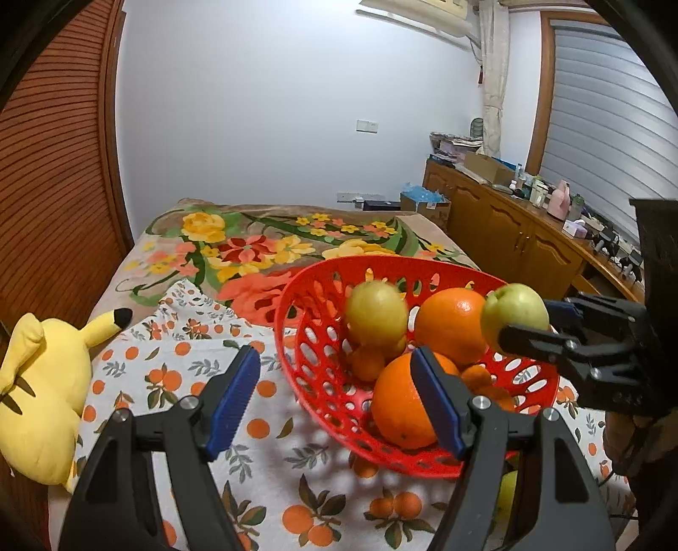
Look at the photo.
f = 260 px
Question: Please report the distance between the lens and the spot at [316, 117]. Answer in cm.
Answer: Somewhere near 161.8 centimetres.

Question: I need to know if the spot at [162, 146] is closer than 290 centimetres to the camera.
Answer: Yes.

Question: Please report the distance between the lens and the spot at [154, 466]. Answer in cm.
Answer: 14.1 centimetres, roughly.

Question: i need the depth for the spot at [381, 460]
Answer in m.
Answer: The camera is 0.114 metres from the spot at [381, 460].

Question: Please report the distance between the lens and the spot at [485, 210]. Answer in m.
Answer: It's 1.441 metres away.

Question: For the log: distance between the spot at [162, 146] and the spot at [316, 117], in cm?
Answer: The distance is about 117.7 centimetres.

